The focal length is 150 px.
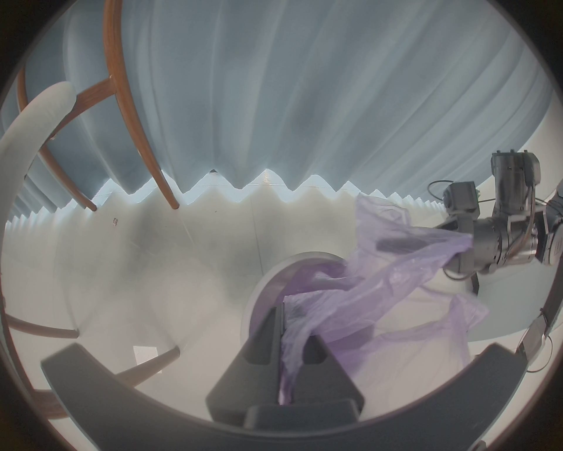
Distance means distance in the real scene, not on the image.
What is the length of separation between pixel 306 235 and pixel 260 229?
17.1 centimetres

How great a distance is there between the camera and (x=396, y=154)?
49.9 centimetres

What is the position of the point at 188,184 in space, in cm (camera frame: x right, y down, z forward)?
(-32.1, -14.2, 46.7)

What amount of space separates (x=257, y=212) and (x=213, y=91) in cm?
40.4

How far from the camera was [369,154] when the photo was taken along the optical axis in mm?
465

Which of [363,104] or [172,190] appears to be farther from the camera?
[172,190]

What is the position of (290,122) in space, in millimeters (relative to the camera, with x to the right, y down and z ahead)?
(26, -313, 408)

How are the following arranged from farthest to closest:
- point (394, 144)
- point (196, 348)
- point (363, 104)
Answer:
point (394, 144) → point (363, 104) → point (196, 348)

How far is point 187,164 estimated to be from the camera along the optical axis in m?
0.406

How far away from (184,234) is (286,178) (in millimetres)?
418

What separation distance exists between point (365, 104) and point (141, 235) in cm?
83.0

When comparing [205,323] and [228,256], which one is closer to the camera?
[205,323]

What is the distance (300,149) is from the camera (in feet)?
1.476

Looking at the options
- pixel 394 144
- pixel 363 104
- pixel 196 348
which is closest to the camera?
pixel 196 348

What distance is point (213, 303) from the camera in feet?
1.221

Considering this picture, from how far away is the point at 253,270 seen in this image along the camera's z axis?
0.450 m

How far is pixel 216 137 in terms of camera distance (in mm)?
411

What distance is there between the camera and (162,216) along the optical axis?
0.439 m

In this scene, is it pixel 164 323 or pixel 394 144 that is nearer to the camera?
pixel 164 323

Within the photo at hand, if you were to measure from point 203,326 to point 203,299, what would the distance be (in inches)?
2.89

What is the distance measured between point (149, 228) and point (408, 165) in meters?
1.122

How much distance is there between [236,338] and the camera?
1.131 ft

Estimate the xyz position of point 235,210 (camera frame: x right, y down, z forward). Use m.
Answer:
(-0.166, -0.052, 0.532)
